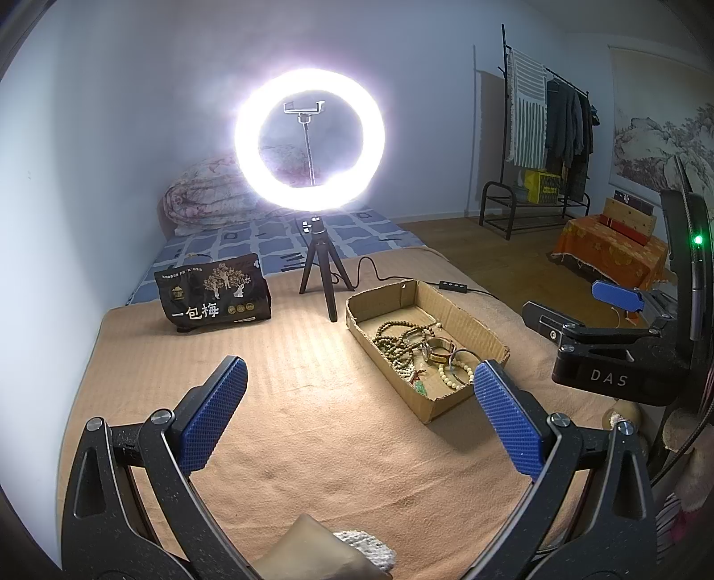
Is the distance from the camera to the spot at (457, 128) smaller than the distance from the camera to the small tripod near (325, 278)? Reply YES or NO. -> NO
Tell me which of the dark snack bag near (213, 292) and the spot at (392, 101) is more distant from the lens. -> the spot at (392, 101)
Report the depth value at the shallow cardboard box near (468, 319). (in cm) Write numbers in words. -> forty-five centimetres
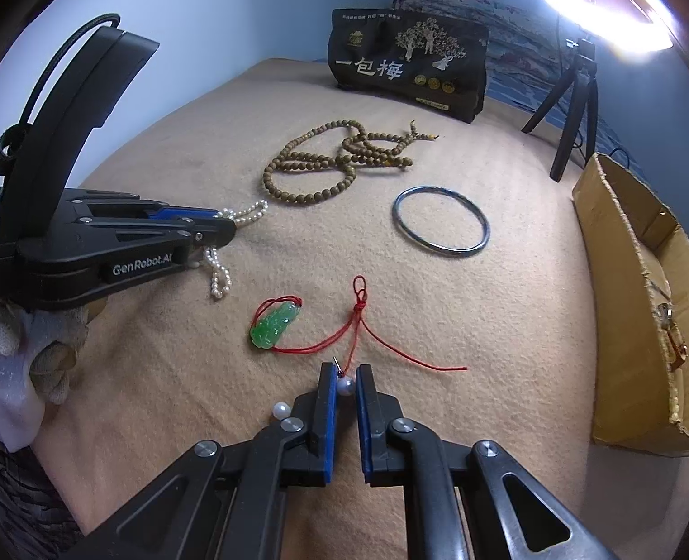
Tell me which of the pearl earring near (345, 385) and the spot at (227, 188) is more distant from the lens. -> the spot at (227, 188)
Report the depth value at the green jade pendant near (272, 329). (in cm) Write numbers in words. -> fourteen centimetres
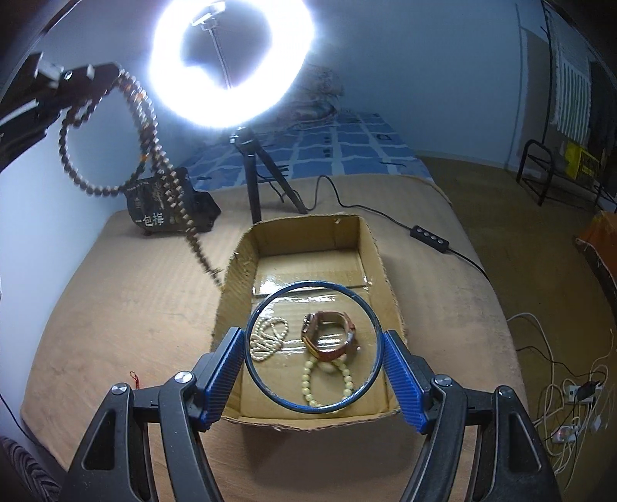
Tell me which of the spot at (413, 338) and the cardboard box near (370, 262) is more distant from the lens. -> the cardboard box near (370, 262)
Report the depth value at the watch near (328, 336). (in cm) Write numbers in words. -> twenty-six centimetres
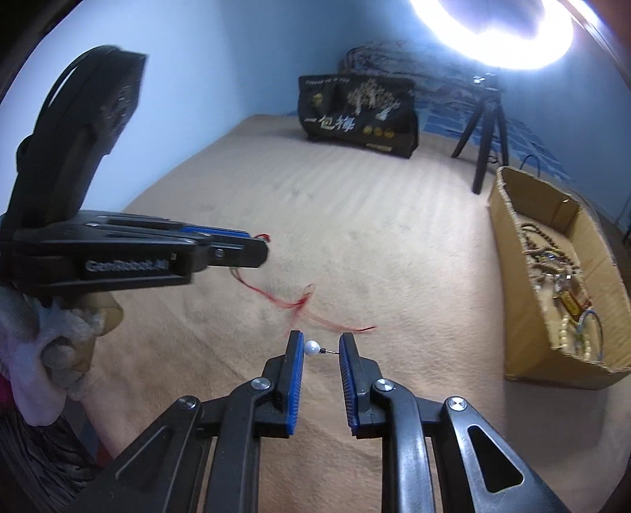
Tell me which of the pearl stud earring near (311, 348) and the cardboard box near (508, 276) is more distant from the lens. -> the cardboard box
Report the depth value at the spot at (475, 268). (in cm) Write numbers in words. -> twenty-one centimetres
